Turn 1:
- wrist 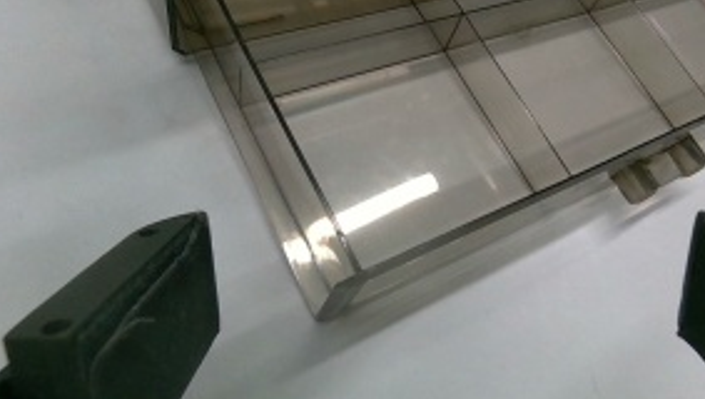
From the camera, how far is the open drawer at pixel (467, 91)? ~0.181m.
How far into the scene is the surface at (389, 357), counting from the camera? ~0.135m.
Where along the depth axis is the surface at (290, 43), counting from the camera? ~0.175m.
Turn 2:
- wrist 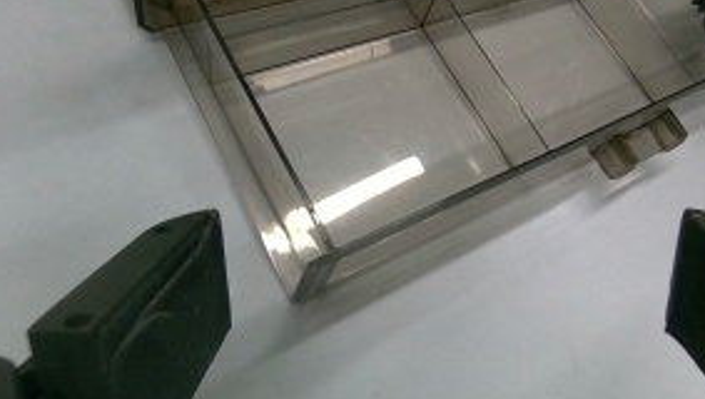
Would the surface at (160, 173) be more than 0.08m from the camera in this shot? Yep.
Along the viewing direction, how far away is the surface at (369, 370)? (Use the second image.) ~0.130m.
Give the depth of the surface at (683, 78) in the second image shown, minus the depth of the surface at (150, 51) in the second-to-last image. 0.039m.
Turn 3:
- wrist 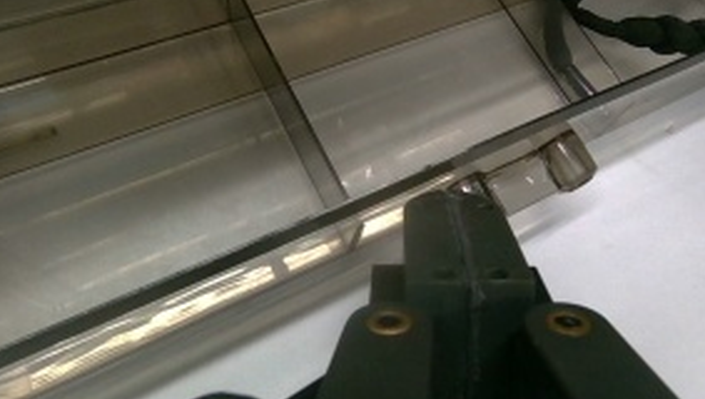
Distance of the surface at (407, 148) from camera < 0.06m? Nope.
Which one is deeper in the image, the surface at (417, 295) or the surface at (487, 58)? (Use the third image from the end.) The surface at (487, 58).
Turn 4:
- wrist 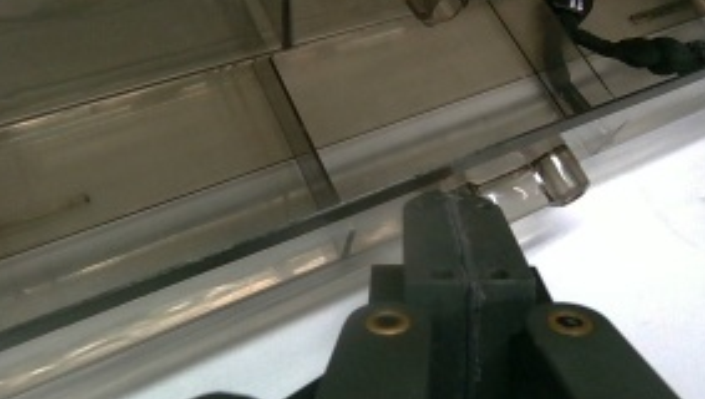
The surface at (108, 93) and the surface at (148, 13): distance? ~0.018m.
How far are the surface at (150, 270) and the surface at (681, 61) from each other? ~0.140m.
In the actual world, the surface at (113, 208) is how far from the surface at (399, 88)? ~0.075m.
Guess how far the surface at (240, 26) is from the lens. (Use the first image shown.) ~0.173m.
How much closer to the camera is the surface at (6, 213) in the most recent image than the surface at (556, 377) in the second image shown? 0.020m.
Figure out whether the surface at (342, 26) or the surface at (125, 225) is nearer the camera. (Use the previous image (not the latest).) The surface at (125, 225).
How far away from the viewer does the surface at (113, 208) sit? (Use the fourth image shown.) ~0.122m.
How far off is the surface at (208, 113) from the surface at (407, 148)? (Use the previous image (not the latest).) ~0.048m.
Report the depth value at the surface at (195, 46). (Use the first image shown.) ~0.163m.
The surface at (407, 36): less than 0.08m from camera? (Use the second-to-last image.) Nope.
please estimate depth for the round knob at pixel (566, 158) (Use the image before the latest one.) ~0.105m.
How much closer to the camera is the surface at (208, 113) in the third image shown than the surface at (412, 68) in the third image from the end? 0.045m.
